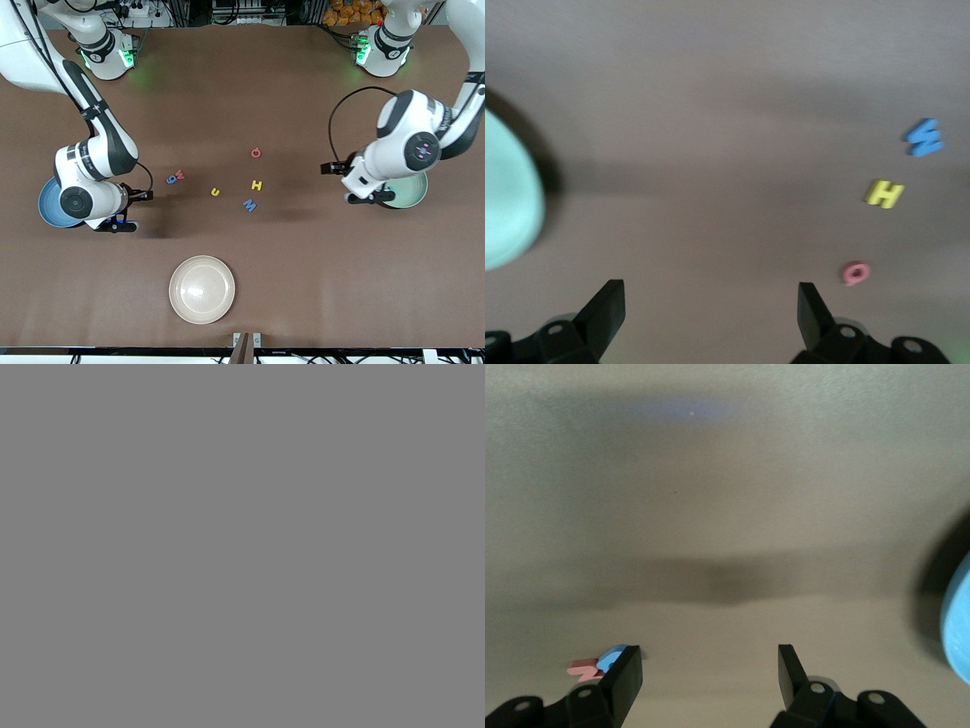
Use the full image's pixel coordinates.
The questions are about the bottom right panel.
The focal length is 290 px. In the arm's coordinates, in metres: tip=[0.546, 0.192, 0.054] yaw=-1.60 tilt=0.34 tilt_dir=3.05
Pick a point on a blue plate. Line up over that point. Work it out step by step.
Blue plate: pixel (959, 623)
Going straight down, the gripper lands at: (715, 593)
Offset right in the picture ≈ 0.183 m
Offset up in the picture ≈ -0.023 m
Picture right, in the arm's axes = (cos(yaw), sin(yaw)) = (cos(-1.60), sin(-1.60)) = (-0.029, -1.000)
Picture up, in the arm's axes = (-sin(yaw), cos(yaw)) = (1.000, -0.029)
Move = offset right × picture right + offset up × picture up = 0.183 × (-0.029, -1.000) + (-0.023) × (1.000, -0.029) = (-0.028, -0.182) m
Target = tip + move = (0.546, 0.192) + (-0.028, -0.182) = (0.518, 0.010) m
Length of the move = √((-0.028)² + (-0.182)²) = 0.184 m
Lined up to begin with (within 0.02 m)? 0.184 ≥ 0.02, so no
